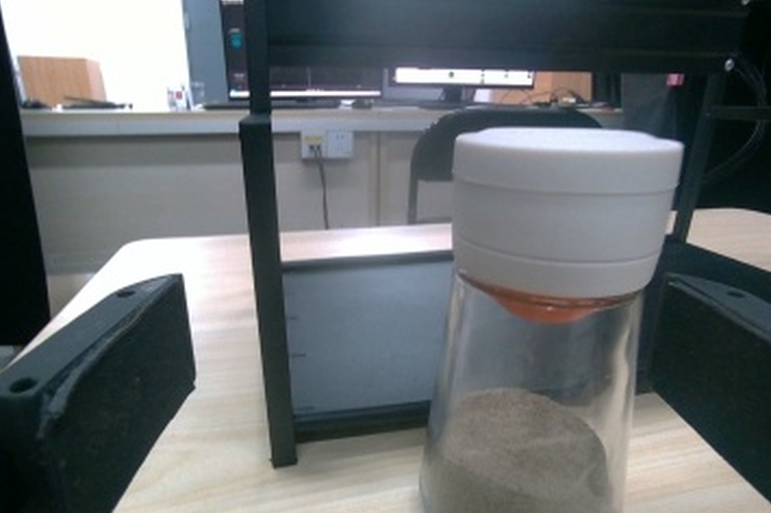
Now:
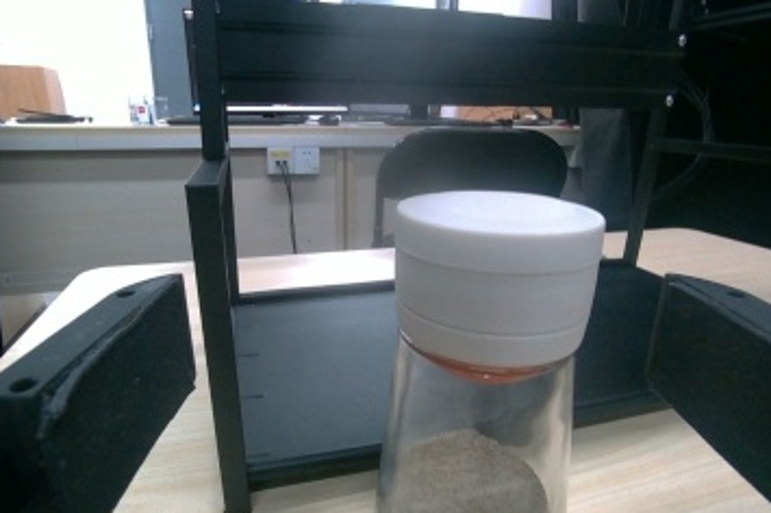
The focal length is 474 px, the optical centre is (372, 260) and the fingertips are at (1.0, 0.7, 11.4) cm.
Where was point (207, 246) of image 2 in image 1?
[260, 196]
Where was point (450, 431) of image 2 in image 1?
[499, 387]
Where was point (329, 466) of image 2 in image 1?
[374, 420]
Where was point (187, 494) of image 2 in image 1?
[234, 444]
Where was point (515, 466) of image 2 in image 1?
[569, 421]
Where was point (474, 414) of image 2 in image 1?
[528, 362]
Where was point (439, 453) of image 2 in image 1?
[489, 406]
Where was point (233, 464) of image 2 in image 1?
[281, 415]
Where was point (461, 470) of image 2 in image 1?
[512, 423]
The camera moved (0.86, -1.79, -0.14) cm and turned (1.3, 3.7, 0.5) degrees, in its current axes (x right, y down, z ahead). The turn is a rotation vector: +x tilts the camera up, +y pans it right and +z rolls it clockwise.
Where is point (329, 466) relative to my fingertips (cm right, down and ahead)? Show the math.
In image 1: (374, 420)
Lens distortion: small
With the camera's turn undone = (374, 420) rotated by (-1.3, -3.7, -0.5) degrees = (345, 432)
Shift in y = 432 - 466 = -34 px
Pixels from centre = 432 - 260 = 172 px
Depth = (focal length × move down - pixels from centre × move ahead) / shift = (474 × (-1.79) - 172 × (-0.14)) / (-34) = (-848.46 - (-24.08)) / (-34) = -824.38 / (-34) = 24.2 cm
Right of the camera = (x - centre x) × depth / focal length = (329 - 372) × 24.2 / 474 = -2.2 cm
Down from the camera = (y - centre y) × depth / focal length = (466 - 260) × 24.2 / 474 = 10.5 cm
From the fingertips = (right, down, depth) - fingertips = (-2.2, 10.5, 24.2) - (1.0, 0.7, 11.4) = (-3.2, 9.8, 12.8) cm
If I closed now, would that point be between the fingertips? no
